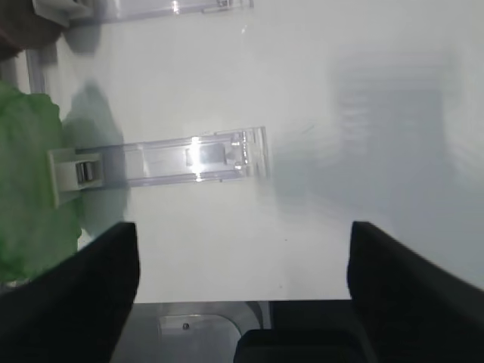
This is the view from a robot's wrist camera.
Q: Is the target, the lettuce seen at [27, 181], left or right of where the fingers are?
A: Left.
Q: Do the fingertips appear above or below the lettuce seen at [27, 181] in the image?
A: Below.
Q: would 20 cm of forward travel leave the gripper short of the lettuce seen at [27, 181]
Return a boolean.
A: False
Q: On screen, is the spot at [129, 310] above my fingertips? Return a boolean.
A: False.
